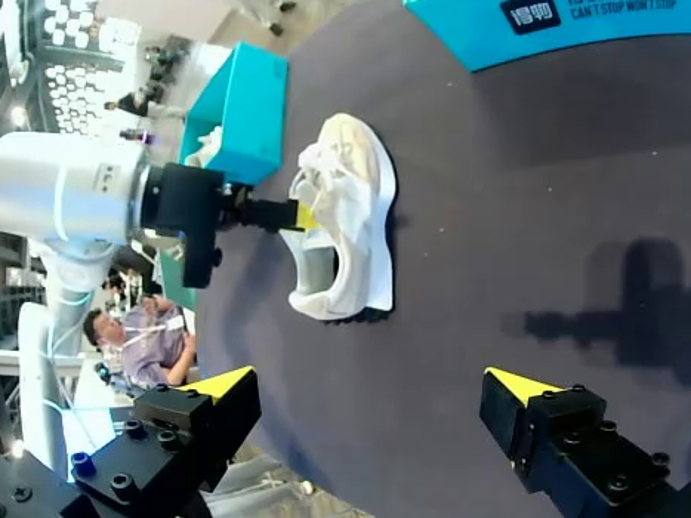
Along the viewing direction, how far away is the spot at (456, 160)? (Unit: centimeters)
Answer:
That's 33.5 centimeters.
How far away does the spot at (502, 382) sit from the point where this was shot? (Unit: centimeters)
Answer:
9.2 centimeters, roughly.
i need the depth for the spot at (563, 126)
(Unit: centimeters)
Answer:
The spot at (563, 126) sits about 24.1 centimeters away.
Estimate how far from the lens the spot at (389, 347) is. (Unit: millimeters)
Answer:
The camera is 393 millimeters from the spot at (389, 347).
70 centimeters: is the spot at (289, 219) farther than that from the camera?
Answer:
no
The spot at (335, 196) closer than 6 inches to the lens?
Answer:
no
